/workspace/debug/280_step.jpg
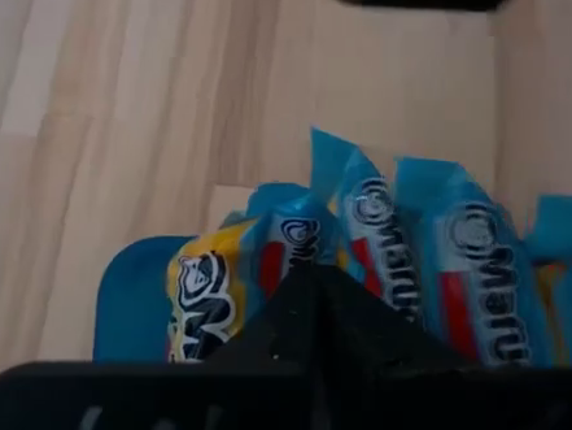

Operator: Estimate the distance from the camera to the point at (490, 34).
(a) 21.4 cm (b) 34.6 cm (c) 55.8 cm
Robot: (a) 21.4 cm
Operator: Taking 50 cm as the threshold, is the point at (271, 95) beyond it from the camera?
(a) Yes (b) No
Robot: (b) No
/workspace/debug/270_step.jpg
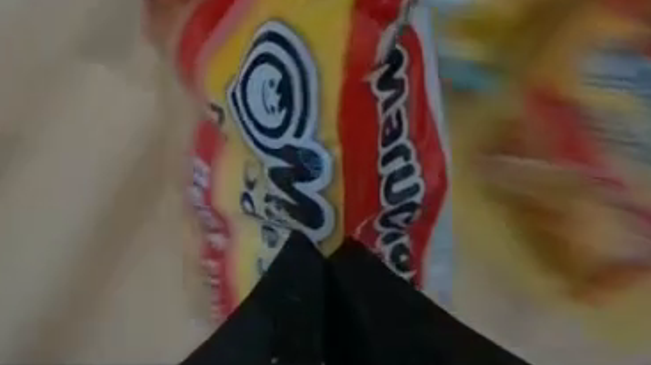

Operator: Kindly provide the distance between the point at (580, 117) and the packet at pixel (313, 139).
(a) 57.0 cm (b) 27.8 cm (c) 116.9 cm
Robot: (b) 27.8 cm
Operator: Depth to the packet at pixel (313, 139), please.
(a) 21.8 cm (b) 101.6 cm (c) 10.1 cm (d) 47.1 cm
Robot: (c) 10.1 cm
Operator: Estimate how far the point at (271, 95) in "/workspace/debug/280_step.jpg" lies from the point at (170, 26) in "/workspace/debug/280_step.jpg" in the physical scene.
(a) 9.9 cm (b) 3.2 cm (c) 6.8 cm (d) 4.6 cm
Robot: (c) 6.8 cm
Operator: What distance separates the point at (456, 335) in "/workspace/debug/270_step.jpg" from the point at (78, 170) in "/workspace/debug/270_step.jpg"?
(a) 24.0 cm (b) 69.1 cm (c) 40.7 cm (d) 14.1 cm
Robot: (a) 24.0 cm
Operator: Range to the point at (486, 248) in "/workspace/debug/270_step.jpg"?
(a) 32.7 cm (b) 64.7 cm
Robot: (a) 32.7 cm
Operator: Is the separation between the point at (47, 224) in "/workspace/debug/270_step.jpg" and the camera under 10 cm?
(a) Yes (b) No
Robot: (b) No
